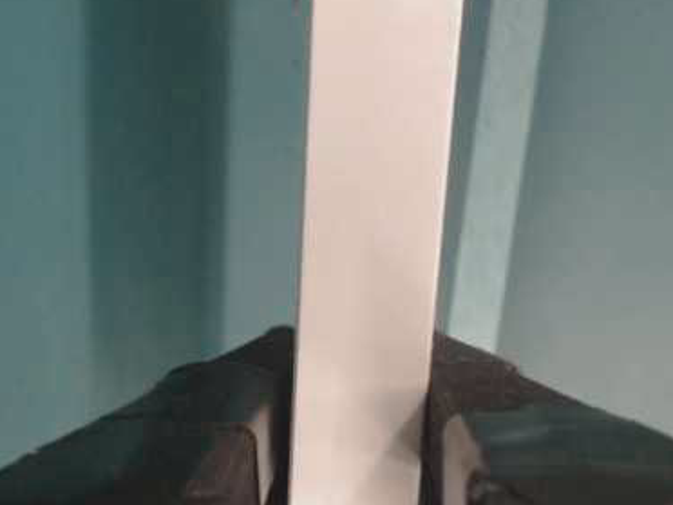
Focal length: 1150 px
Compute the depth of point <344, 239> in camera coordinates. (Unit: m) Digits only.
0.122
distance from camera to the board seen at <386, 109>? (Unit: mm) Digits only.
118
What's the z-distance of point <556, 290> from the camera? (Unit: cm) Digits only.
27.4
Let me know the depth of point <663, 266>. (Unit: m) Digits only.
0.271
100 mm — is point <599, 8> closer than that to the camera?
No.
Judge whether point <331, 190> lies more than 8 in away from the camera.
No.
